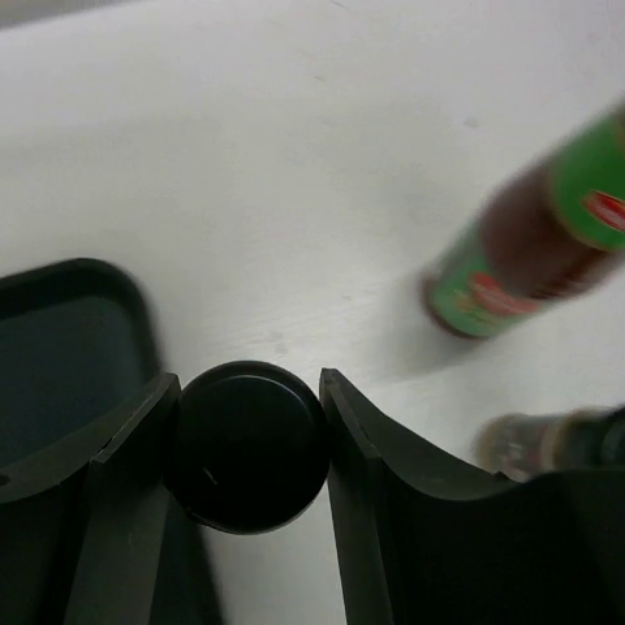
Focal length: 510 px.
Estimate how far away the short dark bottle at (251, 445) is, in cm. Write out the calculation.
Actual size: about 4.2 cm
Endpoints: (232, 532), (269, 364)
Apparent size = sqrt((269 - 232)^2 + (532 - 364)^2) = 172 px
Distance = focal length * actual size / apparent size = 510 * 4.2 / 172 = 12.5 cm
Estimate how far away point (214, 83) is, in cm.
32.0
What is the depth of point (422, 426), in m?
0.269
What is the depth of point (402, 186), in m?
0.302
